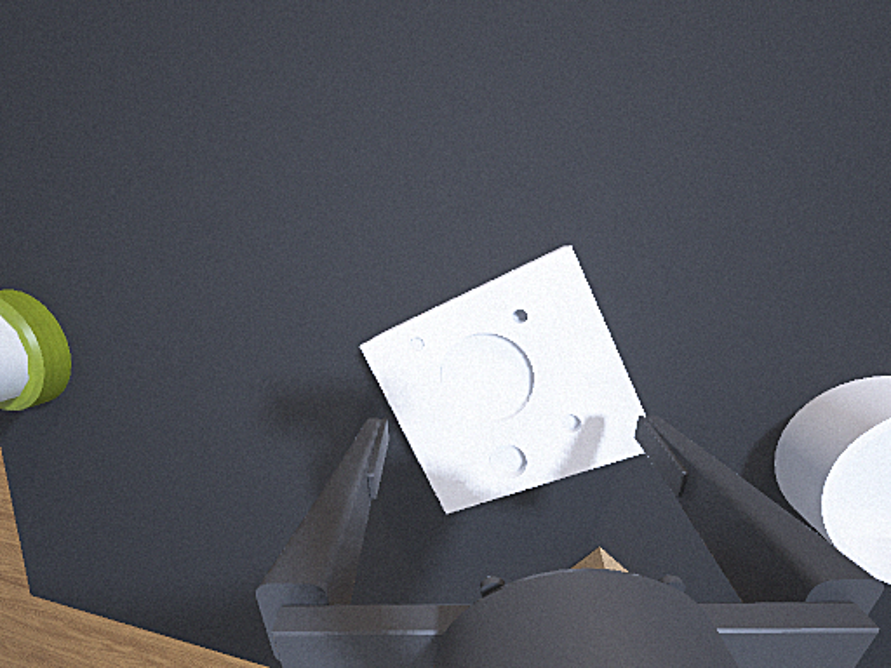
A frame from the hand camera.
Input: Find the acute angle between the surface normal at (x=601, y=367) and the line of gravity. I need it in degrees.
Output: roughly 0 degrees
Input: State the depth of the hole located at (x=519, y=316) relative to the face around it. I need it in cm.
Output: roughly 0.9 cm
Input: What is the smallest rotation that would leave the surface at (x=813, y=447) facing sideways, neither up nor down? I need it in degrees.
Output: roughly 0 degrees
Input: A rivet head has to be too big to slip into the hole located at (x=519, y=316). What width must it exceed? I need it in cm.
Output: roughly 0.7 cm
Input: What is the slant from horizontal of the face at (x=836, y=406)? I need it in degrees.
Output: roughly 90 degrees
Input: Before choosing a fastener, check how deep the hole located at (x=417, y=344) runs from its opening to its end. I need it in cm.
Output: roughly 0.4 cm
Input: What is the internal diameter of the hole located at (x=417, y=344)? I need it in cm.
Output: roughly 0.8 cm
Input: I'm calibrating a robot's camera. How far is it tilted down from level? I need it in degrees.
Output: roughly 73 degrees
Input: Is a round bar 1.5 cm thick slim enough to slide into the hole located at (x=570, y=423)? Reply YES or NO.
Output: NO
